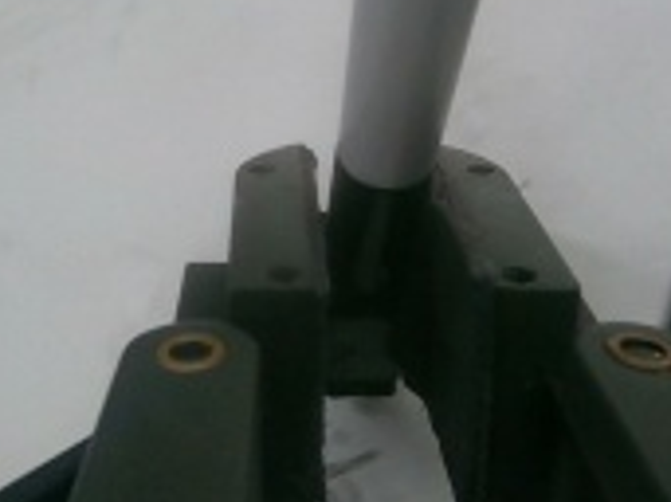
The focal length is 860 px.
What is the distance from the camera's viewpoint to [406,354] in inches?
3.83

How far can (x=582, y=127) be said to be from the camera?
120 millimetres

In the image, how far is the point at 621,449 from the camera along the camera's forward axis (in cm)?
6.4

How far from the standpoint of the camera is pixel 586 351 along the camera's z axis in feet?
0.240

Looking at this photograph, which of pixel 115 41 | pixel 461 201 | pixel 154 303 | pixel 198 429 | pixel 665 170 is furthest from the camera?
pixel 115 41

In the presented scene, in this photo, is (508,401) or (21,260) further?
(21,260)

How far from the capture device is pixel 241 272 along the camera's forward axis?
79 millimetres

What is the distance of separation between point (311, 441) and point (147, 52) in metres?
0.103

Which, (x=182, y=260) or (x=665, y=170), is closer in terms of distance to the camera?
(x=665, y=170)

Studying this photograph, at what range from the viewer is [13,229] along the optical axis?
16.1cm

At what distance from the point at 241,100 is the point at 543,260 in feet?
0.265

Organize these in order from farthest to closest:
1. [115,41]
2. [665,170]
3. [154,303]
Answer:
[115,41]
[154,303]
[665,170]

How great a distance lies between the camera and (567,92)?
0.403 feet

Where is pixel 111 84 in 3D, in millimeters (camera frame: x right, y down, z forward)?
(-43, -32, 161)

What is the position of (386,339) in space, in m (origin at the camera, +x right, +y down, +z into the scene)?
(0.006, 0.010, 0.099)

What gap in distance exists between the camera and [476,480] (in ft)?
0.266

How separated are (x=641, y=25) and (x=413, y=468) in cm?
6.9

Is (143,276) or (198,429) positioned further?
(143,276)

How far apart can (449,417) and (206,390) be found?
0.094 ft

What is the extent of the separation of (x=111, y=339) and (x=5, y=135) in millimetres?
54

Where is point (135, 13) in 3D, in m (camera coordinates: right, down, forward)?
(-0.040, -0.047, 0.163)

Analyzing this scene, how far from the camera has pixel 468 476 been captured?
81mm

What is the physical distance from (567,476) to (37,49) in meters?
0.140
